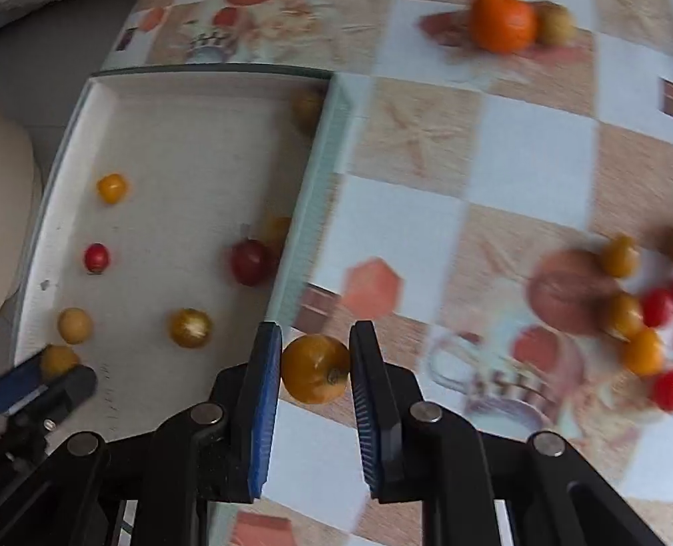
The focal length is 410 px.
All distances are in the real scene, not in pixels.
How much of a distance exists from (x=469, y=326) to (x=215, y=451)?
0.15 metres

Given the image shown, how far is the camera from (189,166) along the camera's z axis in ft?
0.80

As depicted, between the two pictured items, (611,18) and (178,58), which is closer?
(611,18)

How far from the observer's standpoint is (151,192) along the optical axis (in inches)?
9.88

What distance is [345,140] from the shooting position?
0.22m

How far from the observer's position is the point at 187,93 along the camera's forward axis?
0.821ft

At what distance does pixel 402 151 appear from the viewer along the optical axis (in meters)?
0.21

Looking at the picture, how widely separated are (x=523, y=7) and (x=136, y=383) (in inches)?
12.62

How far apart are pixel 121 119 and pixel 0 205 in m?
1.03

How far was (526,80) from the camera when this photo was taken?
192mm

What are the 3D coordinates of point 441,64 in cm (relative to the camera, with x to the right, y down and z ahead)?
(6.2, -11.7, 20.7)

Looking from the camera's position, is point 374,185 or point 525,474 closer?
point 525,474

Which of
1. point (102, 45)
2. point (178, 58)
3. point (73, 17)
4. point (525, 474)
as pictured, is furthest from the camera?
point (73, 17)

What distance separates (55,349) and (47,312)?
13.3cm

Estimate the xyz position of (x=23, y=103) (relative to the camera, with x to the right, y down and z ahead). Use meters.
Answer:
(-1.292, -0.669, 1.224)

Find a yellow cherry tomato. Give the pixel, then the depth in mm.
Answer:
(315, 368), 117 mm

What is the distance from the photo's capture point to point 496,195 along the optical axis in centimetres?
19.3

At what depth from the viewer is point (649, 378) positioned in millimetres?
159
